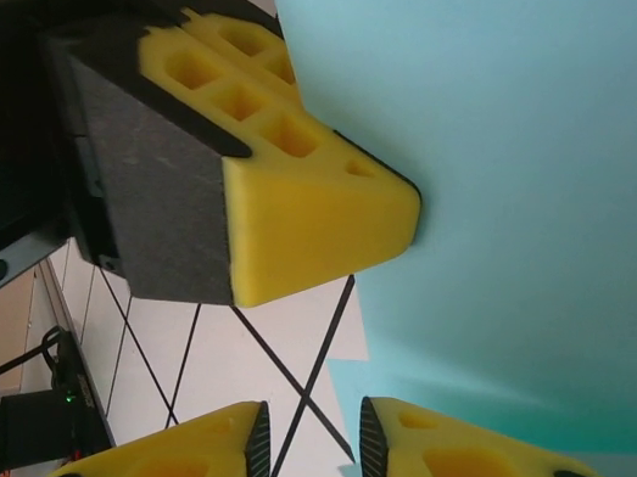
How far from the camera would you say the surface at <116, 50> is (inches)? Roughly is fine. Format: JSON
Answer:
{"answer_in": 3}
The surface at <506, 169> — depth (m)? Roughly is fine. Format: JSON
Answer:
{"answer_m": 0.09}
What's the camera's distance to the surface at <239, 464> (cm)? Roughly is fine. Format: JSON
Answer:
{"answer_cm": 7}
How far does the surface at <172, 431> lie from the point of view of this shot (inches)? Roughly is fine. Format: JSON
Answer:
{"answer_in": 3}
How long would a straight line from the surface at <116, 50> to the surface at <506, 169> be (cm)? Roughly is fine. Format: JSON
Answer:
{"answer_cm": 7}
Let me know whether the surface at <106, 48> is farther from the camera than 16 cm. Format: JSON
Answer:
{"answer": false}
